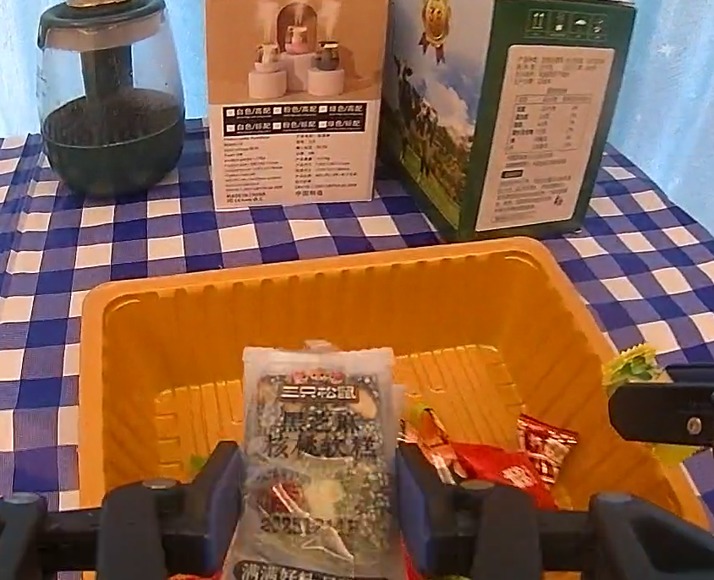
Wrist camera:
<question>How far apart are pixel (369, 537) and pixel (683, 416) in real space, point to point?
A. 4.0 inches
B. 2.8 inches</question>
<answer>A.</answer>
<question>Could you work out the distance between pixel (511, 544) and pixel (389, 556)?
A. 2.3 inches
B. 0.3 inches
C. 0.6 inches
D. 1.2 inches</question>
<answer>A.</answer>
<question>how far is it pixel (55, 113) to pixel (260, 374)
A. 15.9 inches
B. 9.4 inches</question>
<answer>A.</answer>
<question>Let me know the depth of pixel (55, 113).
A. 12.8 inches
B. 18.1 inches</question>
<answer>B.</answer>
<question>What depth does the camera see pixel (683, 416) at?
A. 6.6 inches
B. 3.8 inches</question>
<answer>A.</answer>
